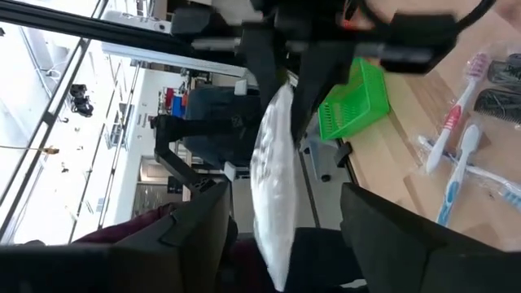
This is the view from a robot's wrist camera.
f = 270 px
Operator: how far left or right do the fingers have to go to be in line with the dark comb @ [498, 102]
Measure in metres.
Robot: It's 0.263 m right.
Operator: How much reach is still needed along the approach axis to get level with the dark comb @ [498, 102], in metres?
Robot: The dark comb @ [498, 102] is 0.205 m ahead.
